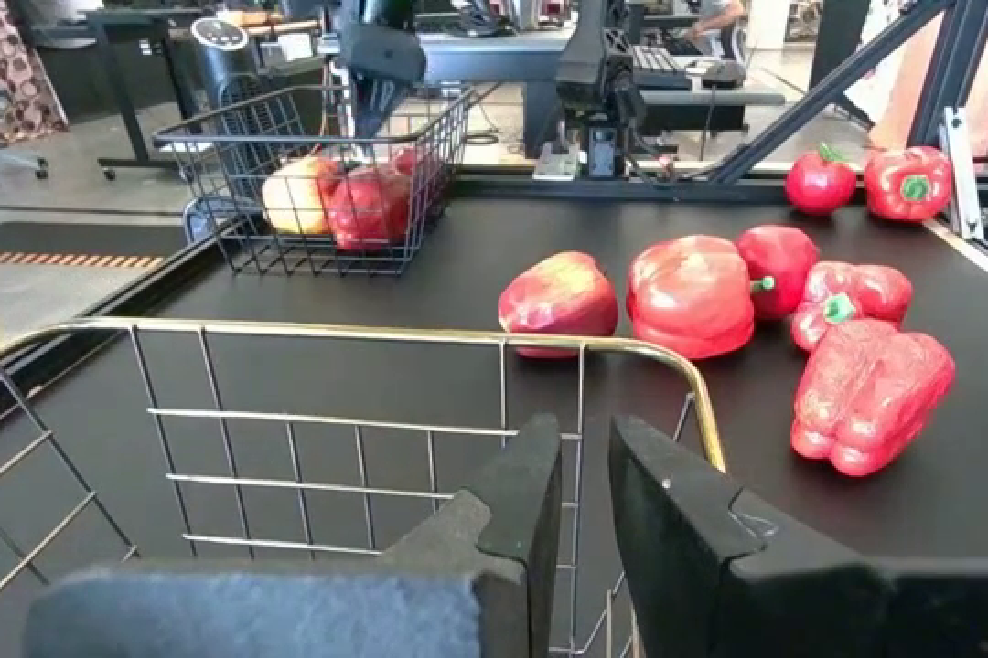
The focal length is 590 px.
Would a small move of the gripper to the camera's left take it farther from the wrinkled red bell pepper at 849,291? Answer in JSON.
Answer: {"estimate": "yes"}
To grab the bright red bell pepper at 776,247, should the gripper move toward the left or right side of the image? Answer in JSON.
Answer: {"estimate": "right"}
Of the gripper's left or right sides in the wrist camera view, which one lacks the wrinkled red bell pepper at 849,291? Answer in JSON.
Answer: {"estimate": "left"}
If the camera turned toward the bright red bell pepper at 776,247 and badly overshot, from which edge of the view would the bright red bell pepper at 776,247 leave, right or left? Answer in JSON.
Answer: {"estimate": "left"}
